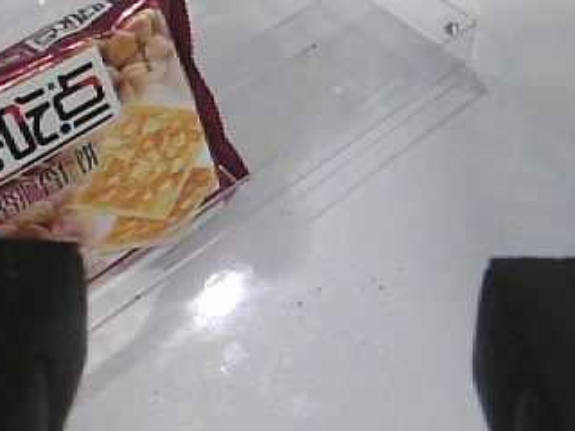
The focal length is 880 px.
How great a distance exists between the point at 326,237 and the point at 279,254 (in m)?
0.026

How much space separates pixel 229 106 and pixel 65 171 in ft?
0.502

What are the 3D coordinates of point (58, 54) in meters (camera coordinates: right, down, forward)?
(-0.094, -0.066, 0.356)

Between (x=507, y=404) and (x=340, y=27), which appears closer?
(x=507, y=404)

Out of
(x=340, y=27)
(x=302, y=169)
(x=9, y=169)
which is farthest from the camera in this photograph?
(x=340, y=27)

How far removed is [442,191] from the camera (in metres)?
0.473

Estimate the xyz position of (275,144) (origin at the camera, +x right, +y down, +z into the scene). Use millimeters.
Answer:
(-7, -40, 493)

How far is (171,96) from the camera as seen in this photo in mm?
398

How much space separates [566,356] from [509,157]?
0.408 meters

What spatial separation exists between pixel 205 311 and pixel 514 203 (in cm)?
17.1

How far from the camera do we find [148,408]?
1.318 feet

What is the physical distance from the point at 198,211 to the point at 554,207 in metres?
0.186

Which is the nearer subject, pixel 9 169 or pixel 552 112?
pixel 9 169

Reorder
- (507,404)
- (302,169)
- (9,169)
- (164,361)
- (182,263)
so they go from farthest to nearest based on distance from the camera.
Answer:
(302,169)
(182,263)
(164,361)
(9,169)
(507,404)

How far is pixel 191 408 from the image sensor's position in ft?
1.317

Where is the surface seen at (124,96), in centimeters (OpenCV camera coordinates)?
(-7.1, -5.2, 38.1)

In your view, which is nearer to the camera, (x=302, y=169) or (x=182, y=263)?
(x=182, y=263)

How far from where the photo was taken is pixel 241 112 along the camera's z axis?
0.507 meters

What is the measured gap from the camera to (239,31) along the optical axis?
549 mm

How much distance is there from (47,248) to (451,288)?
346 mm

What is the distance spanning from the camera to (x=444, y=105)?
0.510 m

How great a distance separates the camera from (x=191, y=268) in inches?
17.47

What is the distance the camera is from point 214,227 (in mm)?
458
